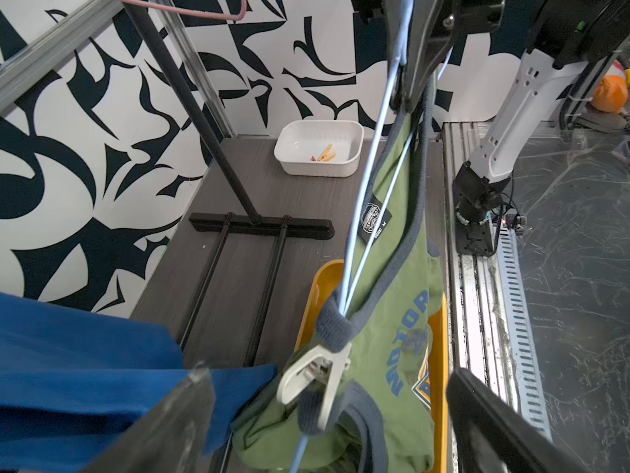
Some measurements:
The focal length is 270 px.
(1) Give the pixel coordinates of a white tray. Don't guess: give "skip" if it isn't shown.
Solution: 320,166
